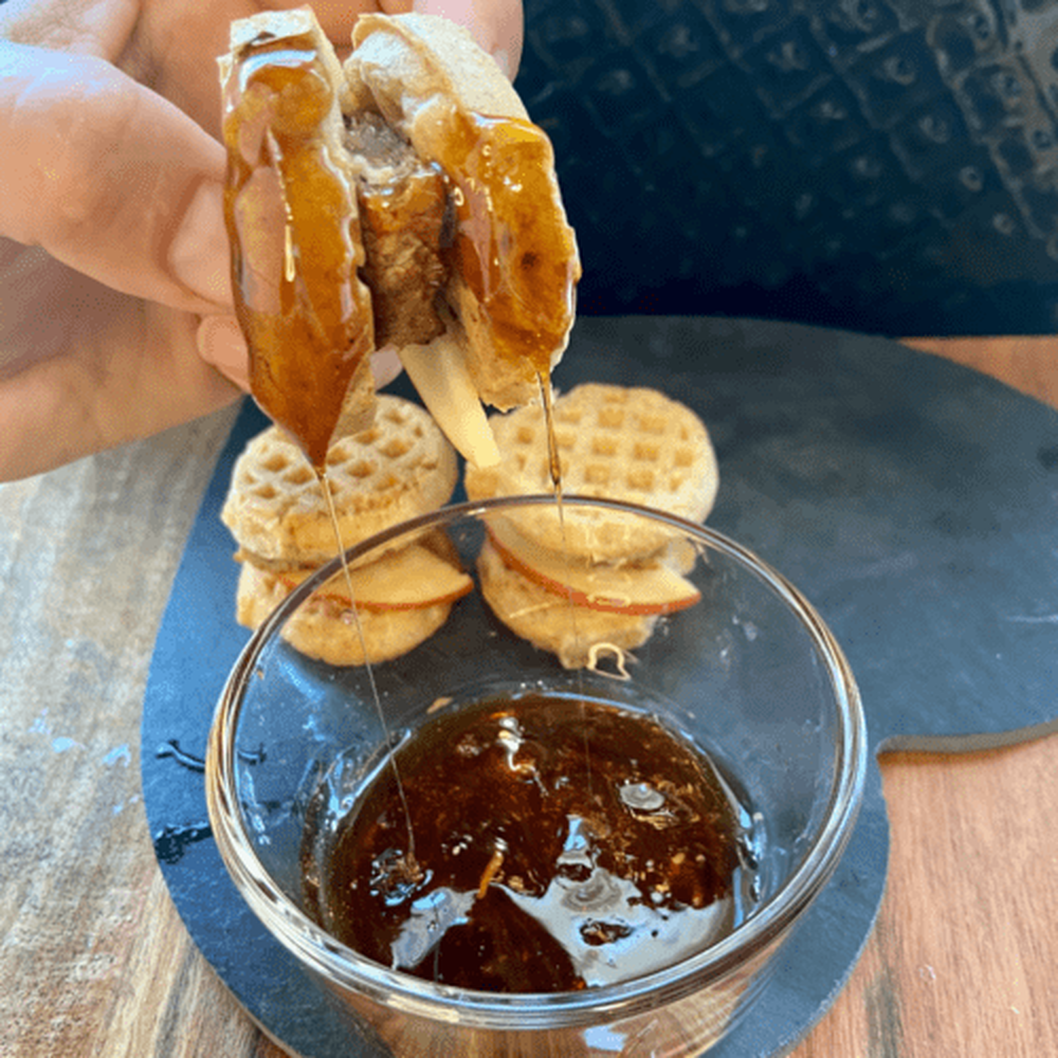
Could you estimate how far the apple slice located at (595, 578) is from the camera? ~34.2 centimetres
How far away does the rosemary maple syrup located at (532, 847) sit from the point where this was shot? ~29.1 centimetres
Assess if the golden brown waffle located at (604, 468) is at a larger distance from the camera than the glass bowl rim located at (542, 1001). Yes
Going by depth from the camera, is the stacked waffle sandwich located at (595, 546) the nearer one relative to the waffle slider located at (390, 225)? No
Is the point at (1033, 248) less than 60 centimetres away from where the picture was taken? Yes
